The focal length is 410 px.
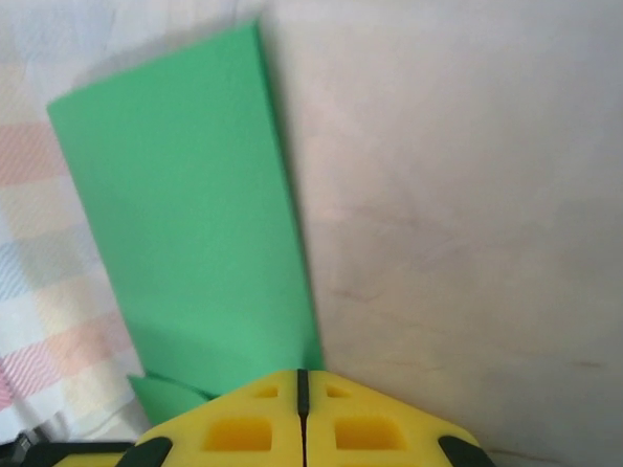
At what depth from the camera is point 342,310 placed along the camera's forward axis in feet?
0.264

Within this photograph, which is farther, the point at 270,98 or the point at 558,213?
the point at 270,98

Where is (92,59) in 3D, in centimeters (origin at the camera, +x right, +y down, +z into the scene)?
(-6.5, -5.1, 11.9)

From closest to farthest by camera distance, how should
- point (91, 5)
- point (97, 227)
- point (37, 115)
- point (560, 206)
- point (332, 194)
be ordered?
point (560, 206) → point (332, 194) → point (91, 5) → point (97, 227) → point (37, 115)

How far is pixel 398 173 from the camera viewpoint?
6.4 cm

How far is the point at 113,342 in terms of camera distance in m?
0.186

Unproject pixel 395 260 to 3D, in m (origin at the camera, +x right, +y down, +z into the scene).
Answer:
(0.014, 0.004, 0.069)

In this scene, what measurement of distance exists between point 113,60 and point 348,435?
0.361 feet

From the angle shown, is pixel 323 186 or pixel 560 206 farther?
pixel 323 186

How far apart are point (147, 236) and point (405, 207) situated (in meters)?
0.078

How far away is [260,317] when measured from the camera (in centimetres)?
9.5

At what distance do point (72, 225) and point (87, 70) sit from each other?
7.8 cm

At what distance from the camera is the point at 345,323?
0.266 ft

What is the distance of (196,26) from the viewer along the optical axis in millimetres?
84

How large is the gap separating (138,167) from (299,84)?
0.053 m

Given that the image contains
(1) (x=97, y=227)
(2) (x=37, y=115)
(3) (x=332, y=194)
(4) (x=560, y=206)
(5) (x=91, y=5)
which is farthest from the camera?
(2) (x=37, y=115)

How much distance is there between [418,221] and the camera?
64 millimetres

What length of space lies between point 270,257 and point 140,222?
1.91 inches

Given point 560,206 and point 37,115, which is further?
point 37,115

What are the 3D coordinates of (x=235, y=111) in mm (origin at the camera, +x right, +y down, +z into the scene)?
(-14, -23, 78)

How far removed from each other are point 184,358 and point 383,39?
0.108m

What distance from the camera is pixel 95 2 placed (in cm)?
10.8

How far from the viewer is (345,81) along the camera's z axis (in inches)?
2.56
